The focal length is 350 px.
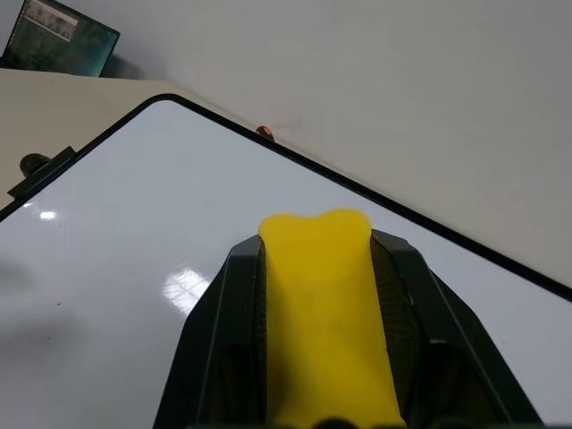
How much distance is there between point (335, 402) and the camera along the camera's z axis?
0.257 feet

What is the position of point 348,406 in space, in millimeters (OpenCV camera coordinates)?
(15, 43, 78)

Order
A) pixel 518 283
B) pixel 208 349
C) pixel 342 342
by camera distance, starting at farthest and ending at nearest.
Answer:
1. pixel 518 283
2. pixel 342 342
3. pixel 208 349

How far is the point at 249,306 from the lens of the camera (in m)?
0.068

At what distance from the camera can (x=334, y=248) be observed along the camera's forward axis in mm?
96

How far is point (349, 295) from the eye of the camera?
3.54 inches

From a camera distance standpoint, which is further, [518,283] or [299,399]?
[518,283]

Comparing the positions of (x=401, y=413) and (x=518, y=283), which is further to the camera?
(x=518, y=283)

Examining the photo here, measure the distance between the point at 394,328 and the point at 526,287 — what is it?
2.77 inches

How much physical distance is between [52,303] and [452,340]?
0.133 m

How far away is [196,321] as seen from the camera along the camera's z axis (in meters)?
0.067

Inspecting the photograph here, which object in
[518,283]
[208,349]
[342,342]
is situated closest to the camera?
[208,349]

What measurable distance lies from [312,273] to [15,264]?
120 mm

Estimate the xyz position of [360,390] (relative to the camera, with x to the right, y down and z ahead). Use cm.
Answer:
(1.8, 3.9, 7.8)

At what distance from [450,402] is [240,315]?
4.1 centimetres

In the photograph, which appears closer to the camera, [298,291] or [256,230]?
[298,291]

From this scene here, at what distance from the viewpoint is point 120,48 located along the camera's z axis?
32.32 inches

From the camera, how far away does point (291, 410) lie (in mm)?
78

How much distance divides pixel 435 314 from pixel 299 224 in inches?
1.78

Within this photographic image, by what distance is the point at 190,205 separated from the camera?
14.5 cm

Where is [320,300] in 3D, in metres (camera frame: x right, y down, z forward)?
(0.010, 0.022, 0.089)

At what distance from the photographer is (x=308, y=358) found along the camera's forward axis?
83 mm

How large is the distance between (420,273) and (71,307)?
121 millimetres
